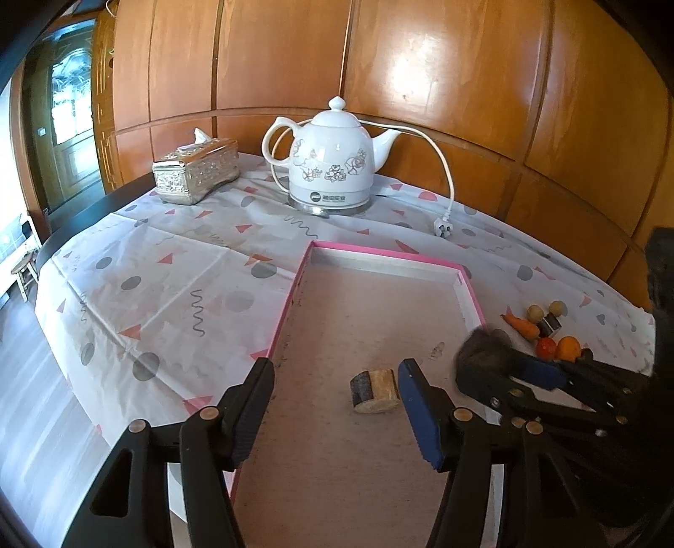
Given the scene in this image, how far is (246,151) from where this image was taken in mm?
584

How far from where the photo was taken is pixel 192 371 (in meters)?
0.186

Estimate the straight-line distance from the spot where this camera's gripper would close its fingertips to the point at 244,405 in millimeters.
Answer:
60

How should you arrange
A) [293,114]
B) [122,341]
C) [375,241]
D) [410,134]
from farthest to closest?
[293,114] > [410,134] > [375,241] > [122,341]

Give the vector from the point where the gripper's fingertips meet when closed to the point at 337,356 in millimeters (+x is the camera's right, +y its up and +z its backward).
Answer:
(3, -18, -82)

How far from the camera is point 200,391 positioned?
0.175 m

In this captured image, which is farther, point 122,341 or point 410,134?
point 410,134

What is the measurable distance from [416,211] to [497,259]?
0.177 meters

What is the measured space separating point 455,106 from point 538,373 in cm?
47.2

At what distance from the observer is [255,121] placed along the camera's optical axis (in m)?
0.520

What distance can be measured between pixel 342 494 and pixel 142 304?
26.9 cm

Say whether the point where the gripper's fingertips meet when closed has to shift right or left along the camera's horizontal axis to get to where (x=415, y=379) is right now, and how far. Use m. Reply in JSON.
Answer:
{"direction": "right", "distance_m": 0.032}

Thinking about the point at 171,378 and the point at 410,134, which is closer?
the point at 171,378

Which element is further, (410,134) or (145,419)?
(410,134)

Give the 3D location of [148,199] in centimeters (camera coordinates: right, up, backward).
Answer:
(-41.9, 21.2, -44.6)

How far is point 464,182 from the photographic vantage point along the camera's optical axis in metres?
0.441

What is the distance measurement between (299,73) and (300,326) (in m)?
0.541

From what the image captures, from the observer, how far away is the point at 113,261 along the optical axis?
28.2cm

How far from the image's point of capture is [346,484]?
0.136 meters

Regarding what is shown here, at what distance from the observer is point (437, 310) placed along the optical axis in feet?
0.864

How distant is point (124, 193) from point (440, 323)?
782 millimetres

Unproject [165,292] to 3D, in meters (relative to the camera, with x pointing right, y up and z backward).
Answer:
(-0.193, 0.001, -0.251)

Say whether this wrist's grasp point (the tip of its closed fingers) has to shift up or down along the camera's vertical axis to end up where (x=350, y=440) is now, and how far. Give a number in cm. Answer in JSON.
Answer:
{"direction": "down", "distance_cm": 6.8}

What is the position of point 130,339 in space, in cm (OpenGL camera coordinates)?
(-20.2, -4.6, -19.5)

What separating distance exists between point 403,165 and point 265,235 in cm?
32.1

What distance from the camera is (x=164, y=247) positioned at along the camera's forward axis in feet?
1.037

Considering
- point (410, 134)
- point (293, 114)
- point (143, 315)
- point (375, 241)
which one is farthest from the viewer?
point (293, 114)
